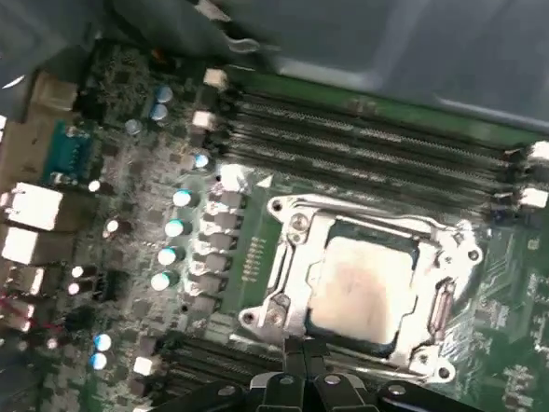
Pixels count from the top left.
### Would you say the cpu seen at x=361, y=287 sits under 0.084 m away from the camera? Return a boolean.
False

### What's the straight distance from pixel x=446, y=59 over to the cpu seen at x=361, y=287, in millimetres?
100 mm

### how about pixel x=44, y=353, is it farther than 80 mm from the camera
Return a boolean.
True

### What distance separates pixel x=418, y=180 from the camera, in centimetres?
17.6 cm

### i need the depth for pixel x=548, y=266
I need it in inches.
6.6 in

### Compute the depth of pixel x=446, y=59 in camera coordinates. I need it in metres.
0.137 m

